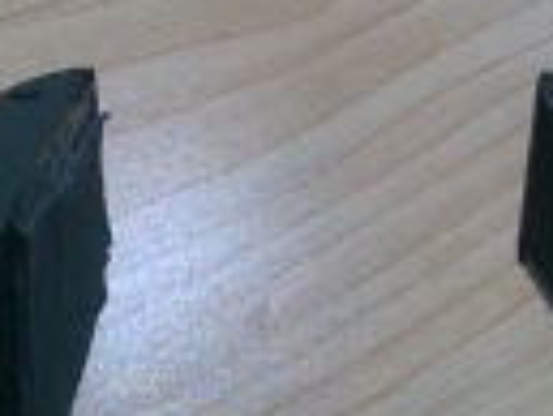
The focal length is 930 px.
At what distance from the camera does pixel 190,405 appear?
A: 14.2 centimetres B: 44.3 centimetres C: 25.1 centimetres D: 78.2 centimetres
A
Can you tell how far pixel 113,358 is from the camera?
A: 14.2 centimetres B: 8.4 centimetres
A
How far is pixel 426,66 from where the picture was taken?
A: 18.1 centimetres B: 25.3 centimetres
A
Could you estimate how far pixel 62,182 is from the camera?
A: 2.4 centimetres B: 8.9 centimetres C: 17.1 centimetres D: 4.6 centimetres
B
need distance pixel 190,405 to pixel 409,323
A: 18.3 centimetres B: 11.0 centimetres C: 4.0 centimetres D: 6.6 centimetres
C
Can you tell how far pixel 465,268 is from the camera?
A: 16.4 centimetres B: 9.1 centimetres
A
